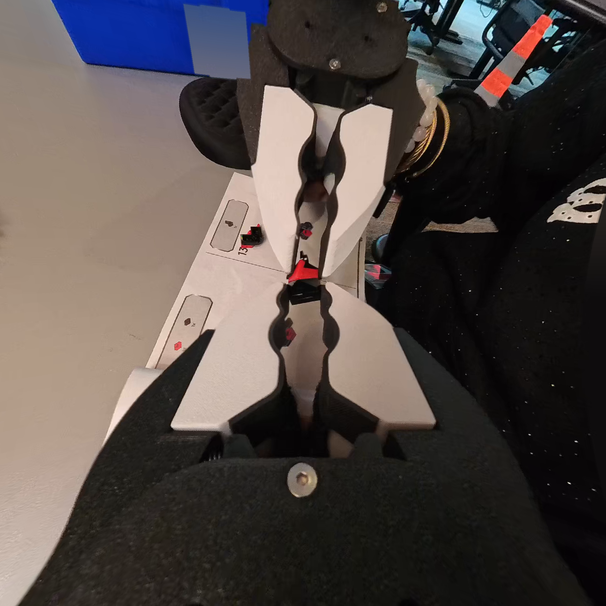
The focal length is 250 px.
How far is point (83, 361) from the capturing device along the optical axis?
0.447ft

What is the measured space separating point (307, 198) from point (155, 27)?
24.1 cm

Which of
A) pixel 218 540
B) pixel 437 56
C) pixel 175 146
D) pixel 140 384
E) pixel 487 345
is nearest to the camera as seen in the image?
pixel 218 540

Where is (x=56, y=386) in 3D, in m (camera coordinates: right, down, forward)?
(-0.125, 0.042, 0.129)

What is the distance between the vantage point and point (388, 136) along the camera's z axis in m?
0.130

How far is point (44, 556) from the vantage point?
0.334 ft

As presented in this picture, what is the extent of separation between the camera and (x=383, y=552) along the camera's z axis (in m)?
0.041

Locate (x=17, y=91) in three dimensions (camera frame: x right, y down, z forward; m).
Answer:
(-0.243, -0.180, 0.216)

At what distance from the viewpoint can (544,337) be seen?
6.61 inches

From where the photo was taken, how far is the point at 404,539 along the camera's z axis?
0.042 meters

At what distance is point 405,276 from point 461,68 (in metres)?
3.649

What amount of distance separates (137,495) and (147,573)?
0.016 metres

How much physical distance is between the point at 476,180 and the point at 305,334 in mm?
250

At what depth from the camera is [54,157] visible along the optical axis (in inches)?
7.63

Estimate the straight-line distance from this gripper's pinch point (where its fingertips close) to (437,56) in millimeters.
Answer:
3805

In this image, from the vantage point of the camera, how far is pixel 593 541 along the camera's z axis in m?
0.139

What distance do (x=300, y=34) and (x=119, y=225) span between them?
0.159 meters

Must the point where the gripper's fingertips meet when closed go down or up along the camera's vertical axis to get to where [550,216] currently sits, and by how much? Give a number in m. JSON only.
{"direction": "up", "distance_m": 0.056}

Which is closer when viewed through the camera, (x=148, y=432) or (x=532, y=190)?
(x=148, y=432)

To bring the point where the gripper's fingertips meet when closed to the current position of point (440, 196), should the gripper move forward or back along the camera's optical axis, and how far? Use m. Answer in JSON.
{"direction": "forward", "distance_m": 0.133}

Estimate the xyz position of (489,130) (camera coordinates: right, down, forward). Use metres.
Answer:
(0.178, -0.165, 0.243)

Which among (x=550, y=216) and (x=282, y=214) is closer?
(x=282, y=214)

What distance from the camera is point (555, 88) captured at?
0.736 feet

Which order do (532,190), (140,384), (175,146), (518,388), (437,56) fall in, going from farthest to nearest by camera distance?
1. (437,56)
2. (532,190)
3. (175,146)
4. (518,388)
5. (140,384)

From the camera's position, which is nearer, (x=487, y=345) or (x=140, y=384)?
(x=140, y=384)

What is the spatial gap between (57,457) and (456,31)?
15.597 feet

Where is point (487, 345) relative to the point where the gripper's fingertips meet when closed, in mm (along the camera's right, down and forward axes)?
(143, 42, 52)
